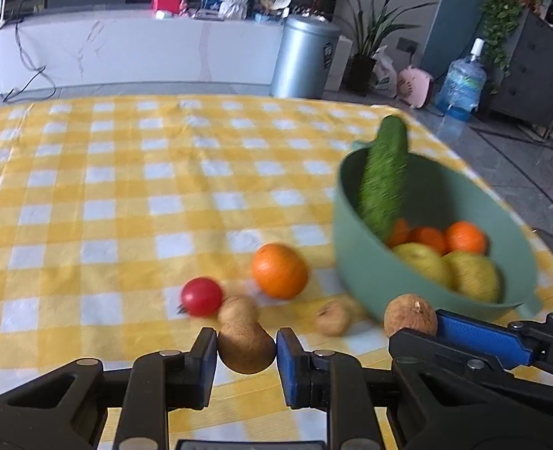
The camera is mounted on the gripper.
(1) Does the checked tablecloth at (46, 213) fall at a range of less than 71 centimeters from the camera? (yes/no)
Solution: Yes.
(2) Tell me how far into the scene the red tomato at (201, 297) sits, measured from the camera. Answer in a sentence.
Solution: The camera sees the red tomato at (201, 297) at a depth of 25.0 centimeters.
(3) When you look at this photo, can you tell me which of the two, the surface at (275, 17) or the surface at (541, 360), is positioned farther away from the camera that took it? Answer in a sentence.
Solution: Of the pair the surface at (275, 17) and the surface at (541, 360), the one farther out is the surface at (275, 17).
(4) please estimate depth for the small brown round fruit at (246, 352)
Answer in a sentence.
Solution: The depth at the small brown round fruit at (246, 352) is 13.4 centimeters.
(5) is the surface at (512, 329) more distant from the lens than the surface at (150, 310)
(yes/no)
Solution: No.
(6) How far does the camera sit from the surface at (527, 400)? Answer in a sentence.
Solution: In camera coordinates, the surface at (527, 400) has a depth of 9.4 centimeters.
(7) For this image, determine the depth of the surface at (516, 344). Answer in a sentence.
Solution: The surface at (516, 344) has a depth from the camera of 14.1 centimeters.
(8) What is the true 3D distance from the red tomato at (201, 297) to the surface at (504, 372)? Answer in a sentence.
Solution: The straight-line distance between the red tomato at (201, 297) and the surface at (504, 372) is 19.3 centimeters.
